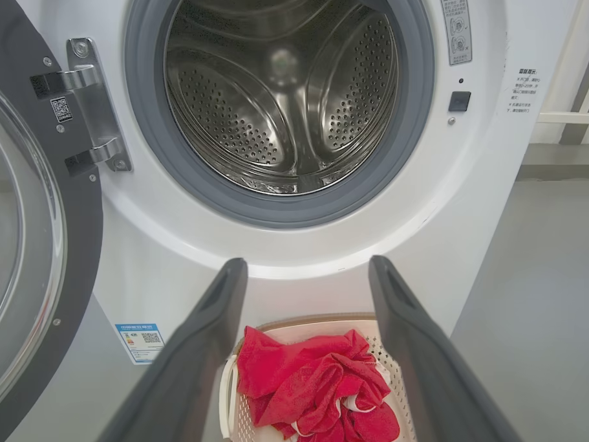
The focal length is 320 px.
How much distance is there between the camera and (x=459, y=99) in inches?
14.55

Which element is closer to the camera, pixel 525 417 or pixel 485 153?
pixel 485 153

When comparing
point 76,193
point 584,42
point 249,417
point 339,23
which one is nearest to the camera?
point 76,193

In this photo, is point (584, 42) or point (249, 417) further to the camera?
point (584, 42)

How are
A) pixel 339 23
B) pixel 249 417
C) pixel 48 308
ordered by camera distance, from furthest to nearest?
1. pixel 339 23
2. pixel 249 417
3. pixel 48 308

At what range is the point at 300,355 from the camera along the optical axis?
46.4 cm

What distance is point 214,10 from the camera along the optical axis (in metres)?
0.609

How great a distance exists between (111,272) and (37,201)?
251 mm

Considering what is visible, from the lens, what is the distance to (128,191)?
16.62 inches

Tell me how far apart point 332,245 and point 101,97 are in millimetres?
344

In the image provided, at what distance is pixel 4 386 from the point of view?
0.213 m

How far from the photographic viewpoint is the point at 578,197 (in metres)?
1.189

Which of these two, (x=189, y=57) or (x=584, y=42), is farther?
(x=584, y=42)

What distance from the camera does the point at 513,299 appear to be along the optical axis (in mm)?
740

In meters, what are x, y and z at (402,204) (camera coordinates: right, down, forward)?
(0.156, -0.023, 0.441)

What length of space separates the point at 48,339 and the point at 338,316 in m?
0.389

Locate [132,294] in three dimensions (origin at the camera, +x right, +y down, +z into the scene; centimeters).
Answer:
(-25.0, 11.5, 49.4)

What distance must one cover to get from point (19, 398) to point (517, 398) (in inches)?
28.93

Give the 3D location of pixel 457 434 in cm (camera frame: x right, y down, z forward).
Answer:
(2.8, 3.7, 5.0)

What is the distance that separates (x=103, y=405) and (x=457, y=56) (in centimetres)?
76.4

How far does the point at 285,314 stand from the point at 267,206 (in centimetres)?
19.3

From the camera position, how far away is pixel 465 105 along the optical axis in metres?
0.373

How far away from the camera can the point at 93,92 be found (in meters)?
0.348
